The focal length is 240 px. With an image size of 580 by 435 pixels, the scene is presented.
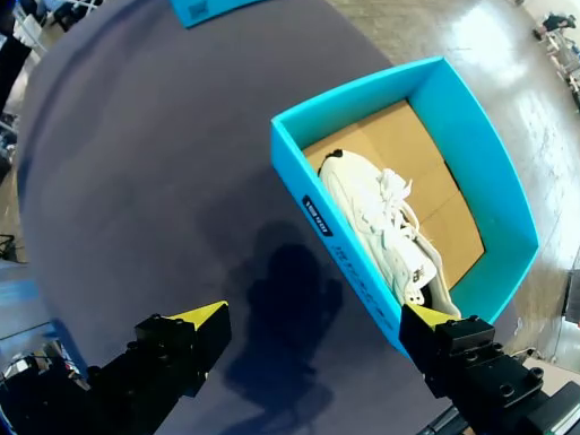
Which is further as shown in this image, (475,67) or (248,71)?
(475,67)

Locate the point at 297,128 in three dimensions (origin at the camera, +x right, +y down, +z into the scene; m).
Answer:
(0.008, -0.105, 0.267)

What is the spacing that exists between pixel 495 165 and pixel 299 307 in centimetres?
39.3

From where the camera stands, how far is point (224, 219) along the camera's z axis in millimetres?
349

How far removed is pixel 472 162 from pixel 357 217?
250mm

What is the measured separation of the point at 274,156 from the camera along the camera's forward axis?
1.008 feet

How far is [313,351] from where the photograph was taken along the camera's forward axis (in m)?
0.339

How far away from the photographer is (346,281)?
351 millimetres

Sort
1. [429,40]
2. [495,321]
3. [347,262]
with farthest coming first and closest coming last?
[429,40] → [495,321] → [347,262]

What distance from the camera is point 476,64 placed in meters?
1.373

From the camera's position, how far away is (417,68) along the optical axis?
25.1 cm

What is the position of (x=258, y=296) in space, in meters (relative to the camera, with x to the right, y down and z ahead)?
(-0.049, 0.118, 0.342)

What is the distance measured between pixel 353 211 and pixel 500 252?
33.5 centimetres

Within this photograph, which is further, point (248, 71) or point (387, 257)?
point (248, 71)

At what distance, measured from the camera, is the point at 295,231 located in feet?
1.160

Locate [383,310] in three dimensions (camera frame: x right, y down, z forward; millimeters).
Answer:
(109, 110, 251)

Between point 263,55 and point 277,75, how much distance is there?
0.194ft

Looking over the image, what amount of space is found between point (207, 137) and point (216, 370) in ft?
1.258

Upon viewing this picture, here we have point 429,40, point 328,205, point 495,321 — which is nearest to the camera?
point 328,205

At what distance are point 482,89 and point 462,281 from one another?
209.4 cm

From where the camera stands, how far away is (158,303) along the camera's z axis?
0.330 metres

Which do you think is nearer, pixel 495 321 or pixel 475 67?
pixel 495 321

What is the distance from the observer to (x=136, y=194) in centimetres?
34.3
